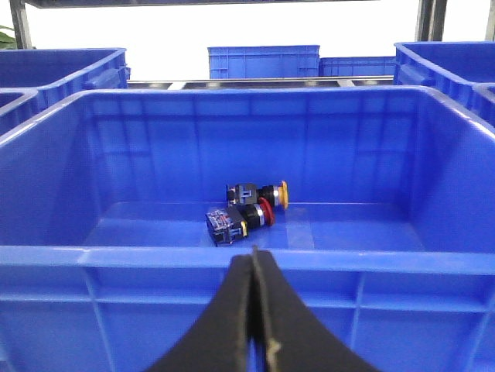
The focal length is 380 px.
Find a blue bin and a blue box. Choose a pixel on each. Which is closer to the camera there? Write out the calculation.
Blue bin: pixel (382, 240), depth ≈ 43.0 cm
Blue box: pixel (292, 61), depth ≈ 128.5 cm
Comparison: 43.0 < 128.5
Closer to the camera: blue bin
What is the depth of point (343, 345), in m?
0.069
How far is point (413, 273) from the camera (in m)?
0.181
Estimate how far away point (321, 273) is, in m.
0.185
